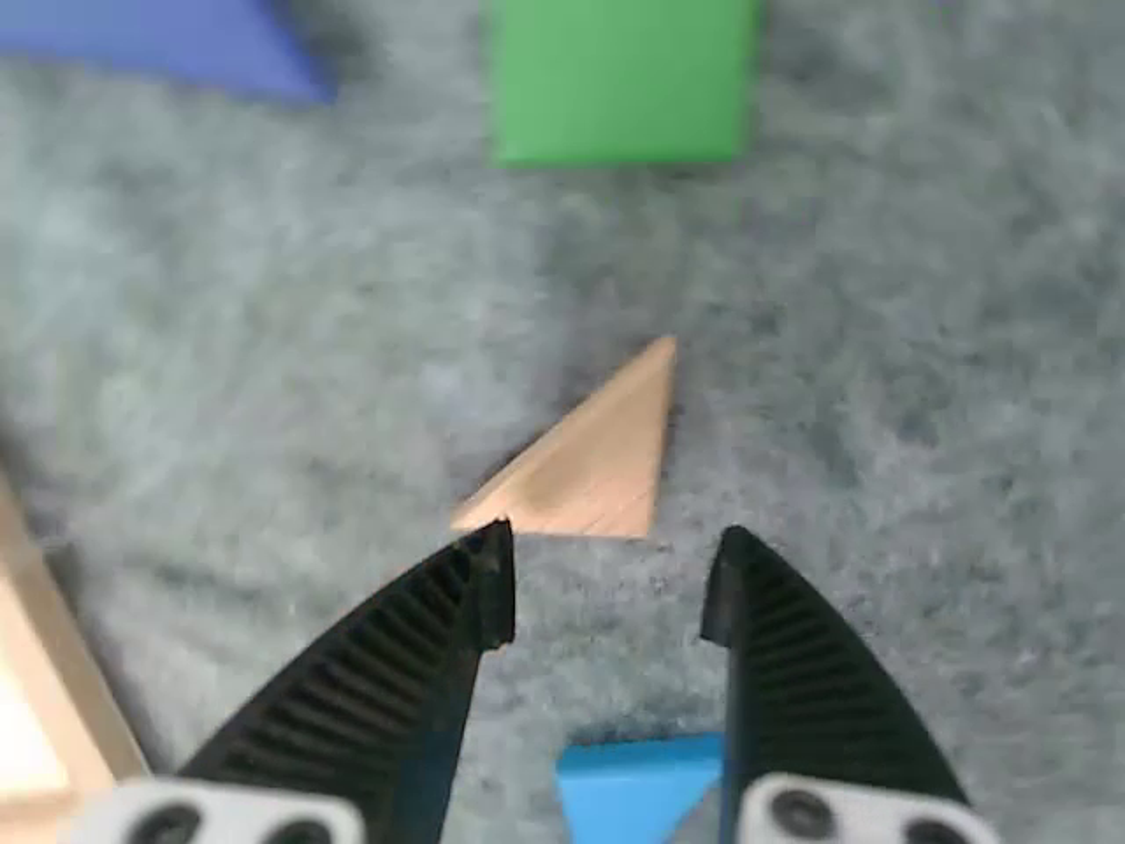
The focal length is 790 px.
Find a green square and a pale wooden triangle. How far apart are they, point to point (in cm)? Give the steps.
Green square: at (624, 72), depth: about 10.7 cm
Pale wooden triangle: at (589, 468), depth: about 13.0 cm
Gap in the image plane: about 5.5 cm
Depth gap = 13.0 - 10.7 = 2.3 cm
Straight-line distance = sqrt(gap in the image plane^2 + depth gap^2) = sqrt(5.5^2 + 2.3^2) = 6.0 cm
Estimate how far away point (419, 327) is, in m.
0.130
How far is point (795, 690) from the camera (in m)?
0.090
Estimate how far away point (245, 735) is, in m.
0.081
